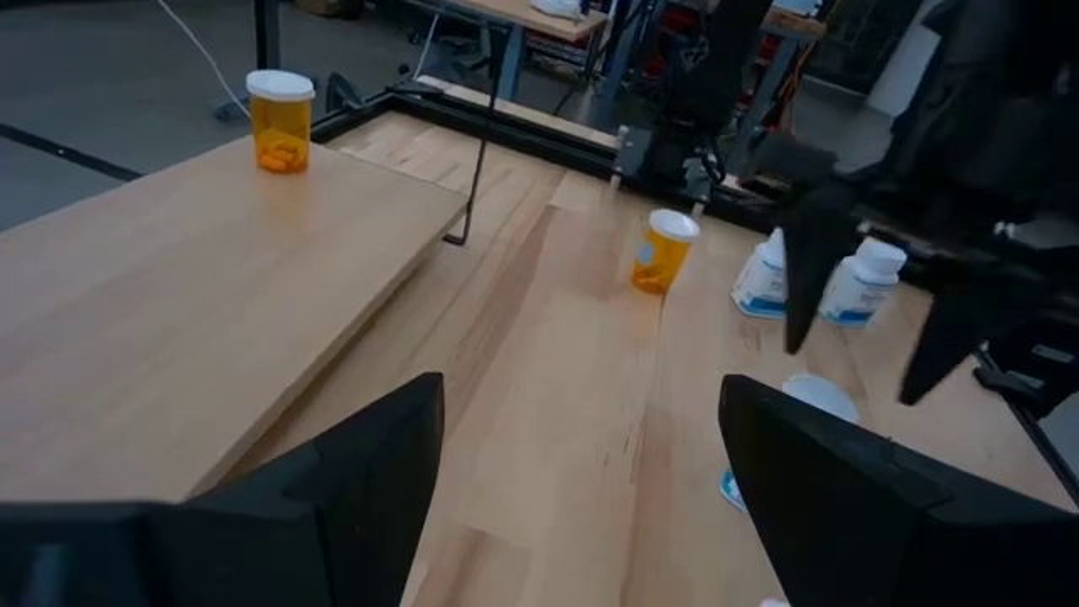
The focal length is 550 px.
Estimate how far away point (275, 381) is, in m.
0.268
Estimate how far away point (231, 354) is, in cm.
27.5
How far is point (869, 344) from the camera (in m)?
0.528
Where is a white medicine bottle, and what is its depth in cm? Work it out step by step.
Pixel: (759, 294)
Opposite edges: (758, 245), (758, 316)
Size in pixels = 316 - 245 = 71 px
True size ≈ 6.7 cm
Distance from the camera = focal length × true size / size in pixels = 550 × 6.7 / 71 = 51.9 cm
